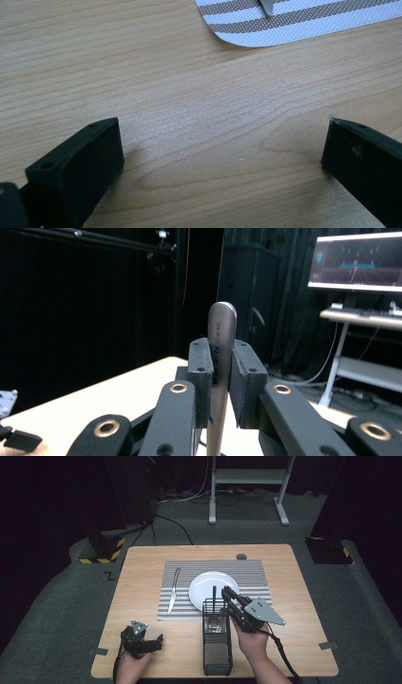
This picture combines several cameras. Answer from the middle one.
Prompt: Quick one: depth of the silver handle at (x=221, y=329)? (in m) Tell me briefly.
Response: The z-distance from the camera to the silver handle at (x=221, y=329) is 0.095 metres.

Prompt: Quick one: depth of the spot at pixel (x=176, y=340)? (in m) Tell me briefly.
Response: The z-distance from the camera to the spot at pixel (x=176, y=340) is 1.595 metres.

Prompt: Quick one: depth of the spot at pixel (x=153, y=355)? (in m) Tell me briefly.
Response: The z-distance from the camera to the spot at pixel (x=153, y=355) is 1.569 metres.

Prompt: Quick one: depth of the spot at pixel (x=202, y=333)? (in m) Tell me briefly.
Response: The z-distance from the camera to the spot at pixel (x=202, y=333) is 1.574 metres.

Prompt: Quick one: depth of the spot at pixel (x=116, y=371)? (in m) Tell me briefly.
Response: The z-distance from the camera to the spot at pixel (x=116, y=371) is 1.346 metres.

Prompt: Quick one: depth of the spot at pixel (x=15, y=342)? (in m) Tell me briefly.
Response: The z-distance from the camera to the spot at pixel (x=15, y=342) is 0.894 metres.

